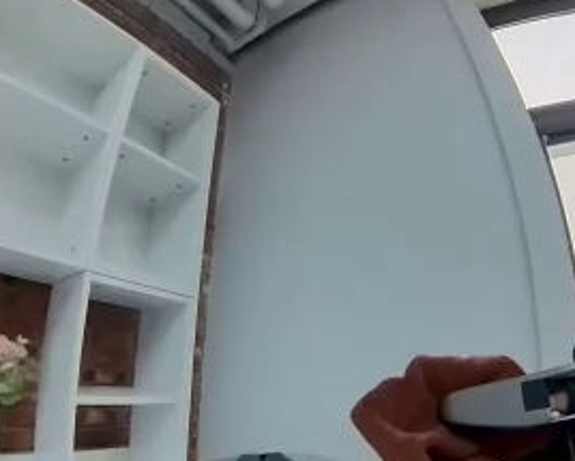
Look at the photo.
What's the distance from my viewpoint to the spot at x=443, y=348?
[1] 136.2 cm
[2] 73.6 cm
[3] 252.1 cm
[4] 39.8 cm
2
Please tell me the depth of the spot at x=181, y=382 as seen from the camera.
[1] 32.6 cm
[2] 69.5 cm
2
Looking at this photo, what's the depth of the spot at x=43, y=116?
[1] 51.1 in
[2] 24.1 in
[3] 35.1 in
2
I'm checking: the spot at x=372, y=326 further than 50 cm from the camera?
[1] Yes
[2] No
1
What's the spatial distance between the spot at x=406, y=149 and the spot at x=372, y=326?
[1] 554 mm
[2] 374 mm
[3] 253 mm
1
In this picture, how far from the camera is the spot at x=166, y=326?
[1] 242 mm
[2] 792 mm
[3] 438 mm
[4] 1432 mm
2
